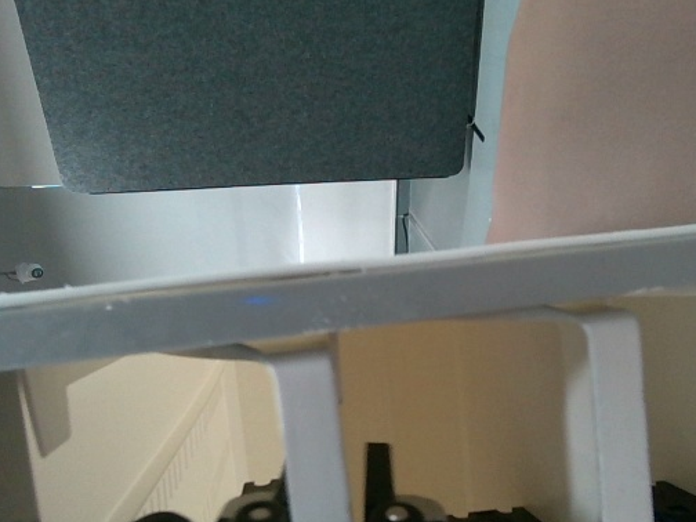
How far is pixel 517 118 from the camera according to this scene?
0.522m

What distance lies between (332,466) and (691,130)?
29.9 centimetres

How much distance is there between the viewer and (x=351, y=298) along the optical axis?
10.2 centimetres

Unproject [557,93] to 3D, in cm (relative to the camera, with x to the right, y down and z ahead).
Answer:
(17.4, -13.9, 44.2)

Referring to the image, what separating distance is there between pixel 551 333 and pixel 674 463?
10.6 centimetres

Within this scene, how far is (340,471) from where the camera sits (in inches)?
4.12

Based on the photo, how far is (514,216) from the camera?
1.771 ft

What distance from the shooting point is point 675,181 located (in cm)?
31.0

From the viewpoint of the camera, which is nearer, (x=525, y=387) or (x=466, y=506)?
(x=525, y=387)

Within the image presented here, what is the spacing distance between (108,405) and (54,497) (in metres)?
0.047

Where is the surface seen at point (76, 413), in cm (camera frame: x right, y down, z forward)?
(-7.0, 4.0, 13.9)

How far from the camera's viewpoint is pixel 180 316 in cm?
9.8

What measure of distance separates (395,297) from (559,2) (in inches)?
16.69

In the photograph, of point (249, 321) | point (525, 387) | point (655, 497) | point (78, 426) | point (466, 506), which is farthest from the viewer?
point (466, 506)

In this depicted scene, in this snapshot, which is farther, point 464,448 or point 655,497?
point 464,448

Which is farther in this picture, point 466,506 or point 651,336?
point 466,506

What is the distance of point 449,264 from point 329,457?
4.5 cm

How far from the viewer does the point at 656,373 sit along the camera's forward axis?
0.196 m

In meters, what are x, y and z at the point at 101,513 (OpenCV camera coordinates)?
(-0.069, 0.071, 0.148)

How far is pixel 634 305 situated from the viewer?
0.661 ft

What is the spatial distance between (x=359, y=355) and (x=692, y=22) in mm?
260

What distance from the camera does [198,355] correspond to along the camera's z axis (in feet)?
0.357

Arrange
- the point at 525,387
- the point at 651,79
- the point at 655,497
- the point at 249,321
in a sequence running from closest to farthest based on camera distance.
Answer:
the point at 249,321 → the point at 525,387 → the point at 655,497 → the point at 651,79
